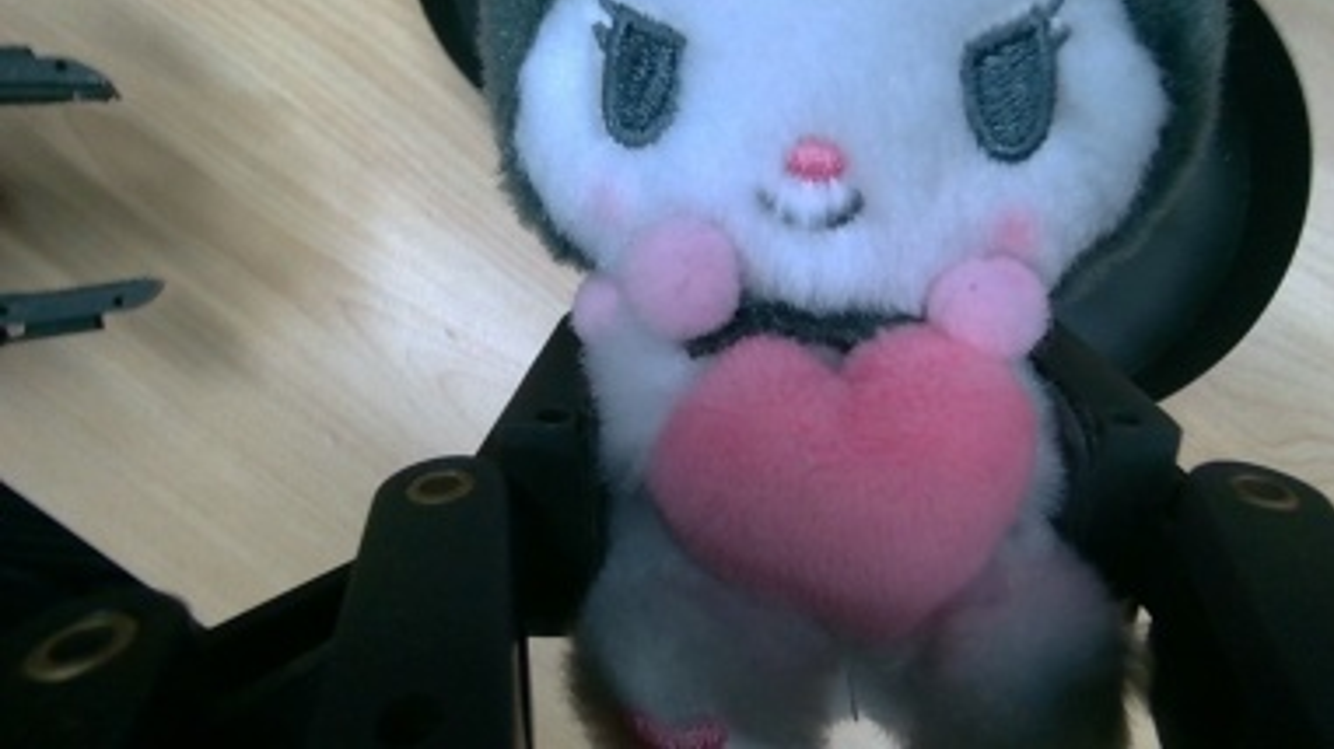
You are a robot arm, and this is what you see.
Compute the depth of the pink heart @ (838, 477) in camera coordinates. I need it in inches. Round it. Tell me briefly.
The pink heart @ (838, 477) lies at roughly 3 in from the camera.
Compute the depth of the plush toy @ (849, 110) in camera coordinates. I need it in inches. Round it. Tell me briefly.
The plush toy @ (849, 110) lies at roughly 3 in from the camera.
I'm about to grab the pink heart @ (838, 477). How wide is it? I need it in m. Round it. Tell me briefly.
A gripper closing on the pink heart @ (838, 477) needs an opening of about 0.03 m.
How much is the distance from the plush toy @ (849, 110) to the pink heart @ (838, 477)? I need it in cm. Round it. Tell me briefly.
As the crow flies, the plush toy @ (849, 110) to the pink heart @ (838, 477) is 3 cm.
